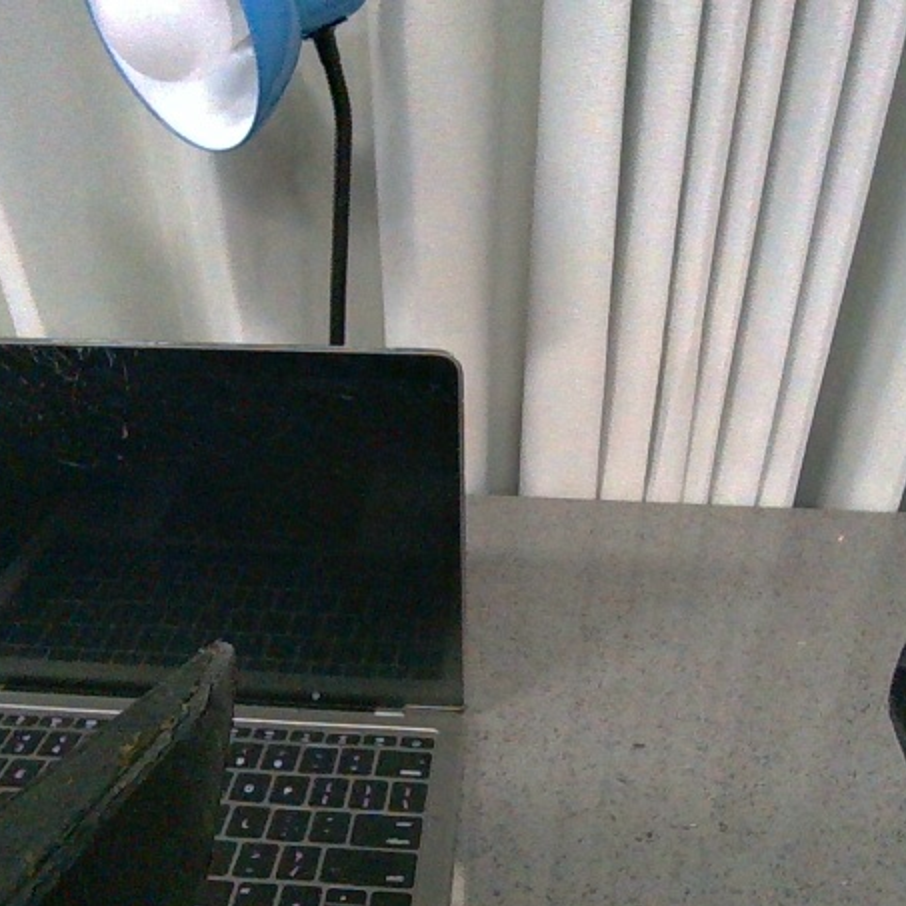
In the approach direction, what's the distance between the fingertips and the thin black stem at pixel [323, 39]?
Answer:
0.402 meters
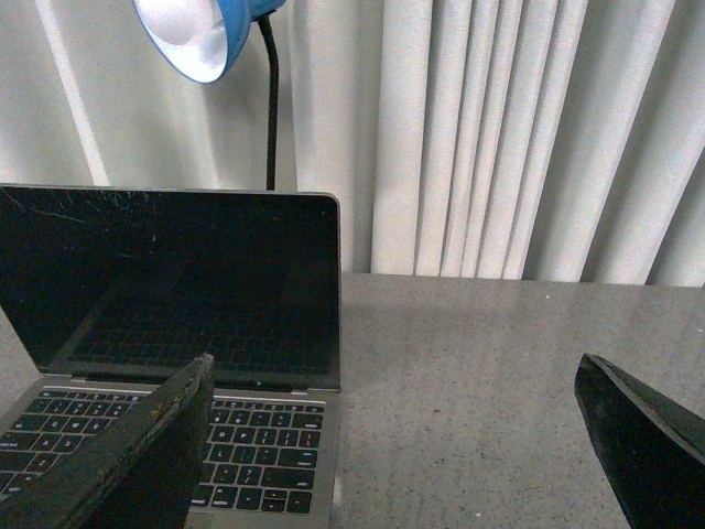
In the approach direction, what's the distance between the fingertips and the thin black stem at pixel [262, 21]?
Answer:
0.403 meters
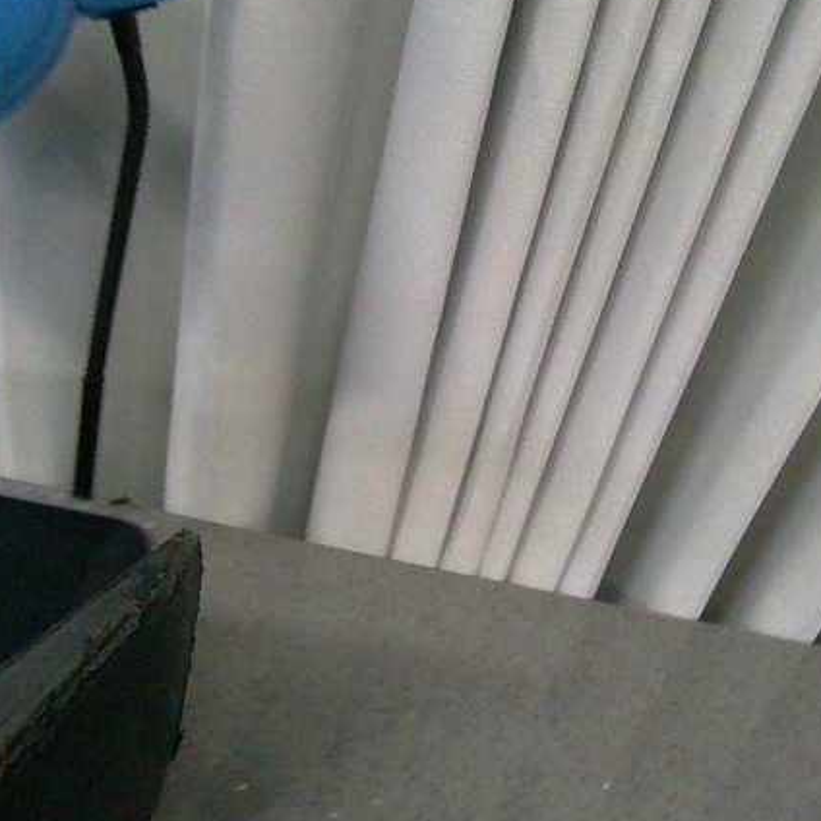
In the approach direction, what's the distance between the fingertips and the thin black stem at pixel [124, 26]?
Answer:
0.284 meters
